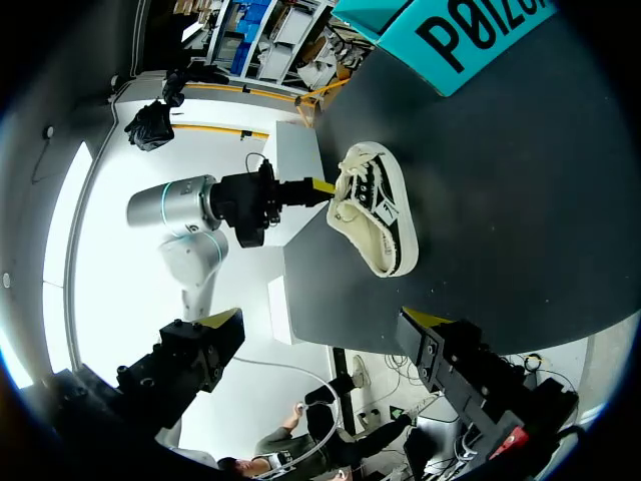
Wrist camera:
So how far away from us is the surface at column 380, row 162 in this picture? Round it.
33 centimeters, roughly.
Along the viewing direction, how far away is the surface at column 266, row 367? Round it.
Maybe 145 centimeters.
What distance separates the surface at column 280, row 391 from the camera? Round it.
Roughly 143 centimeters from the viewpoint.
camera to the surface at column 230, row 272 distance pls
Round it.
Maybe 154 centimeters.
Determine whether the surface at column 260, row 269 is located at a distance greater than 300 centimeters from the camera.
no
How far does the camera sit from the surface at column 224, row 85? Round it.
Depth: 148 centimeters.
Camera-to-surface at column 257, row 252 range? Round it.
Its depth is about 169 centimeters.
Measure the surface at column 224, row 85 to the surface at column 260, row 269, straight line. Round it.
179 centimeters or so.
